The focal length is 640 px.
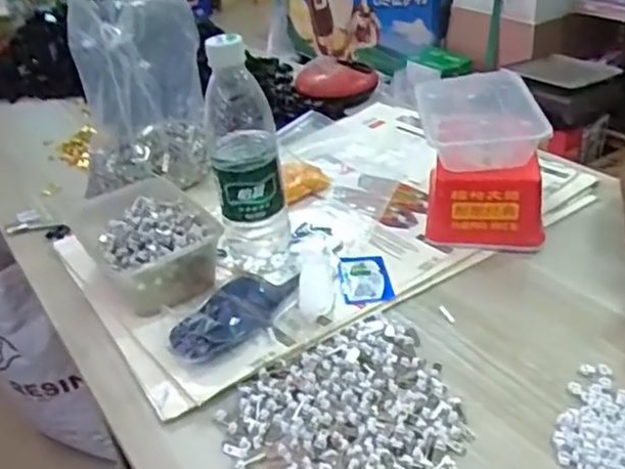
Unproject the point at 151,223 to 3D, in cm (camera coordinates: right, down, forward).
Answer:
(-15.1, -1.0, 59.1)

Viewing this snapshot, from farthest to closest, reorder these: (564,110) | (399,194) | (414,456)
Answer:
(564,110) > (399,194) > (414,456)

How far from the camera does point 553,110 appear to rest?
162.7 centimetres

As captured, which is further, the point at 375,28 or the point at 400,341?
the point at 375,28

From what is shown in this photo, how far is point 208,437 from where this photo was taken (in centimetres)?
47.2

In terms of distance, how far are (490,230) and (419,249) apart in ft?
0.228

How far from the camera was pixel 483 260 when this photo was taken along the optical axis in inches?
24.74

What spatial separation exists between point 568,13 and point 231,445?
1890 mm

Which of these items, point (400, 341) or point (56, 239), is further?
point (56, 239)

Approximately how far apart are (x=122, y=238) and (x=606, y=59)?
1804 millimetres

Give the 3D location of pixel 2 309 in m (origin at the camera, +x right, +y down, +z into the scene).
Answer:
(-0.512, 0.124, 1.031)

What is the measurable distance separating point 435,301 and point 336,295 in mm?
90

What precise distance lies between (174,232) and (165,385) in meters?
0.145

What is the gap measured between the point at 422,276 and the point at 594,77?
1542 mm

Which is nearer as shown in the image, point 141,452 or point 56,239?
point 141,452

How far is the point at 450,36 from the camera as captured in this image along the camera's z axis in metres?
2.188

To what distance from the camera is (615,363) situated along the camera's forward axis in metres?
0.509

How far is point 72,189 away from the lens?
79.3 centimetres

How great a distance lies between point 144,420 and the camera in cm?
48.6

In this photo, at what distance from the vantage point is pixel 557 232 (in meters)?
0.660

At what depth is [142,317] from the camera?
0.582 metres

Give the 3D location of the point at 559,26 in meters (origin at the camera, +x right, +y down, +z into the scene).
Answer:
(0.752, -0.636, 1.982)

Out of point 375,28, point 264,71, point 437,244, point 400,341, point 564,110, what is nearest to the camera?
point 400,341
